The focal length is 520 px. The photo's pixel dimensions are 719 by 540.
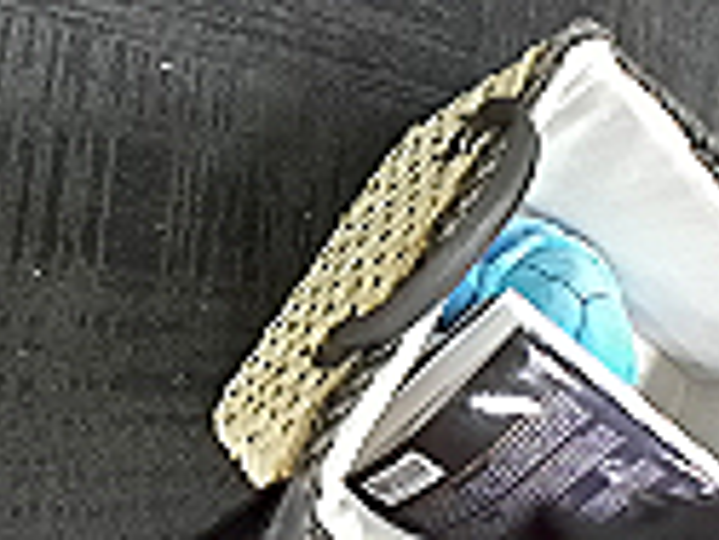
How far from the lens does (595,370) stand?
11.43 inches

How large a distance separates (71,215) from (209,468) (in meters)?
0.184

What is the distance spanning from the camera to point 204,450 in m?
0.338

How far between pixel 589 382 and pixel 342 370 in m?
0.151

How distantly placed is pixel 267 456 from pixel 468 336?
0.134 meters

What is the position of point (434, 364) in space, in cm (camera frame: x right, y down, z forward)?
(4.6, 5.8, 31.1)

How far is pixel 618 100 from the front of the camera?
27.9 cm

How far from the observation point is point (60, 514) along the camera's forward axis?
303 millimetres

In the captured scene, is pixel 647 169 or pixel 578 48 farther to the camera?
pixel 647 169

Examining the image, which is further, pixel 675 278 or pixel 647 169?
pixel 675 278

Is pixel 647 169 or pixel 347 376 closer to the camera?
pixel 347 376

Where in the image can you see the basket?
[365, 307]

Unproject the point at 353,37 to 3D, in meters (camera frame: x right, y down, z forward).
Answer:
(-0.004, -0.185, 0.413)

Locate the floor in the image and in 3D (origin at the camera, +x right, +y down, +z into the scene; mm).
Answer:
(66, 261), at (-180, -5, 319)

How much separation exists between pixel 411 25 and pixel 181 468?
38.4 cm

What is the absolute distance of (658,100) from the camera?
0.279 m

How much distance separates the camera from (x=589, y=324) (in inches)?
12.89

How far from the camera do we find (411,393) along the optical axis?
0.309 meters

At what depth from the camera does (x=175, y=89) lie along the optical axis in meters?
0.355
